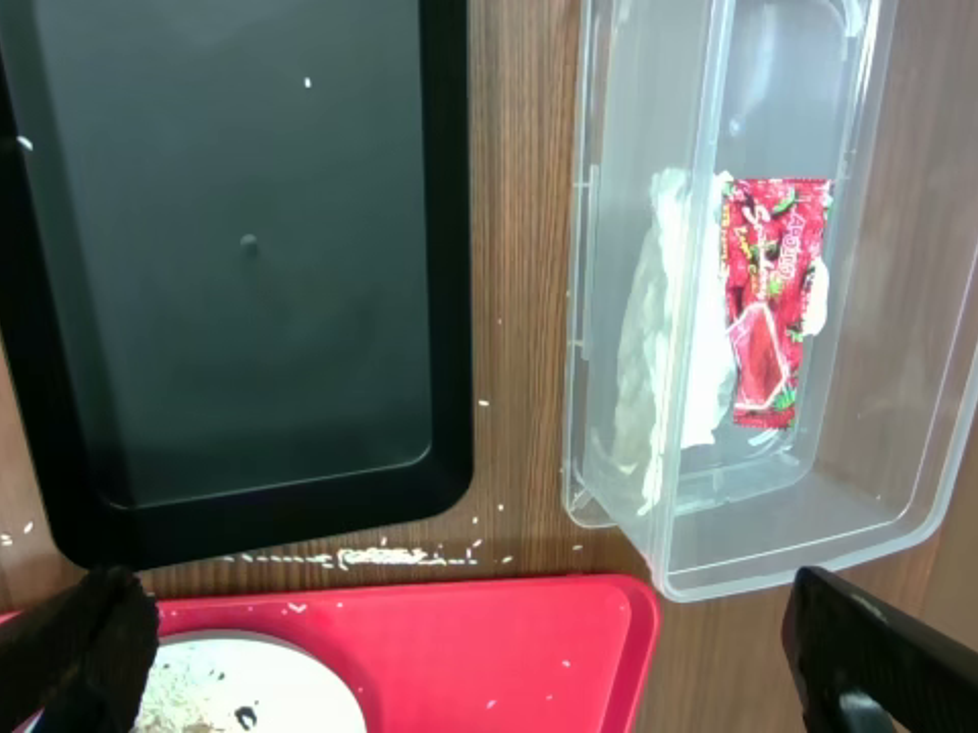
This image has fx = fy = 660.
hey, could you tell me where the red wrapper is compared to the gripper's fingertips? i'd like x, y, z in centimetres, with the camera's axes being x right, y down, z forward.
Answer:
[15.6, -11.6, 24.0]
